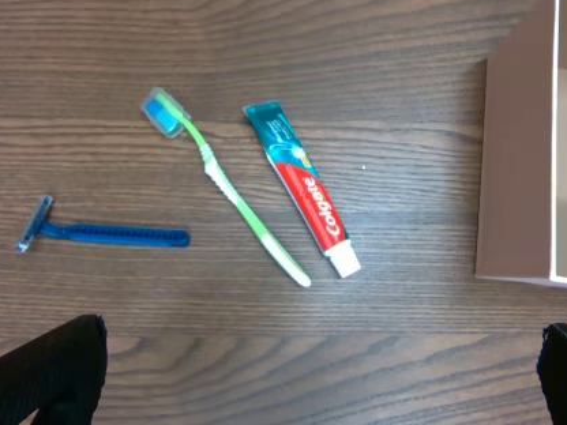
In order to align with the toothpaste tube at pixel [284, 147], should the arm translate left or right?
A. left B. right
A
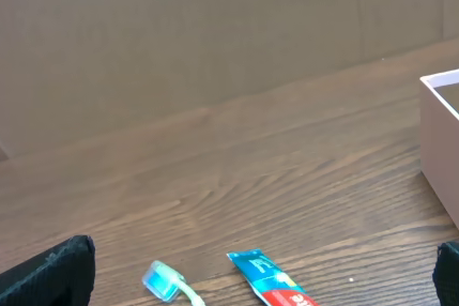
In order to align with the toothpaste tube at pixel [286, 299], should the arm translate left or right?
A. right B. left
A
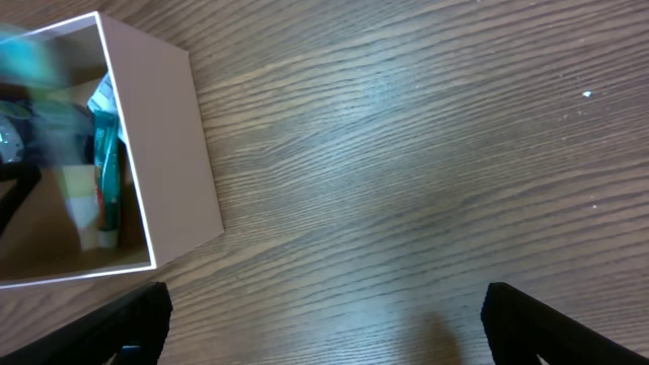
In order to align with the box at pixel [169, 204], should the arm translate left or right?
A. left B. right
A
